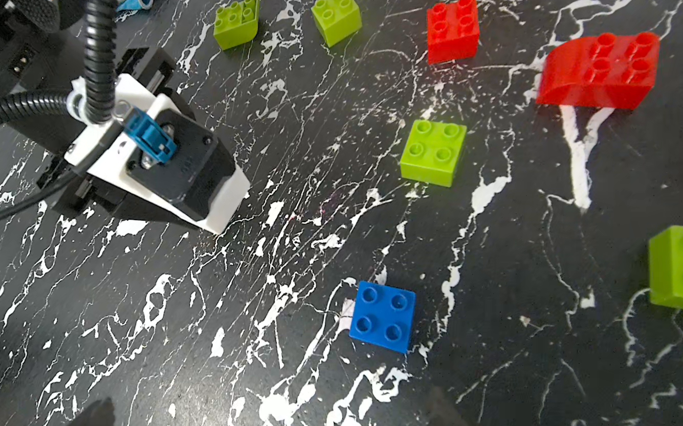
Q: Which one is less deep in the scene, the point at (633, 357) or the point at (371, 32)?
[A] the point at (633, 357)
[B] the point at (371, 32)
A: [A]
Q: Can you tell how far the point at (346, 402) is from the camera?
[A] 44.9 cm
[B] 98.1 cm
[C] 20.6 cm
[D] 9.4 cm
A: [C]
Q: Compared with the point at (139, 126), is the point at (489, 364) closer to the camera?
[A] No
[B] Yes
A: [A]
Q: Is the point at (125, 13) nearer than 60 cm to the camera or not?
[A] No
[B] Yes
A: [B]
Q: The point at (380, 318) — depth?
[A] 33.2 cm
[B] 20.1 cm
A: [B]
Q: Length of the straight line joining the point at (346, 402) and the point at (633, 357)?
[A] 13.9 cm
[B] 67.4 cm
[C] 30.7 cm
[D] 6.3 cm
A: [A]
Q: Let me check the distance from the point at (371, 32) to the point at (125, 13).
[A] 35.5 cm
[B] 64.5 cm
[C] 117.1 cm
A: [A]
